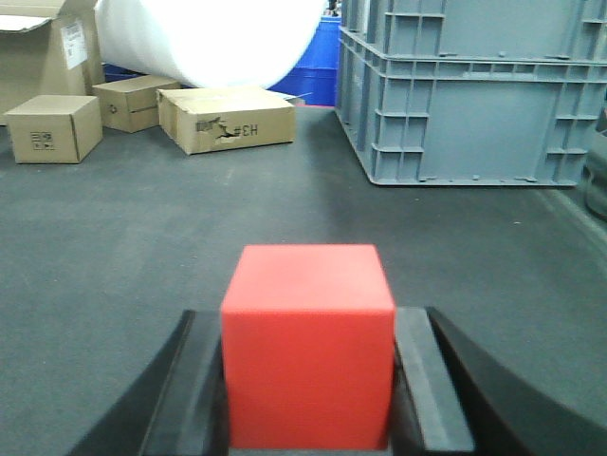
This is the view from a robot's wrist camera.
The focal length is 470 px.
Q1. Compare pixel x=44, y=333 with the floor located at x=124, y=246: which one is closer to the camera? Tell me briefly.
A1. Pixel x=44, y=333, I think.

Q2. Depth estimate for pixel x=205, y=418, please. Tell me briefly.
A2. The depth is 99 millimetres.

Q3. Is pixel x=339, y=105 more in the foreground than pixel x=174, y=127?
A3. no

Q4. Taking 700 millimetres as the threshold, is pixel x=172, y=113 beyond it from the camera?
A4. yes

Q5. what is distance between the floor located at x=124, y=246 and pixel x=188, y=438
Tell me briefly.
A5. Roughly 623 millimetres.

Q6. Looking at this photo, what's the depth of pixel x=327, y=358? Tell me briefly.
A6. 91 millimetres from the camera.

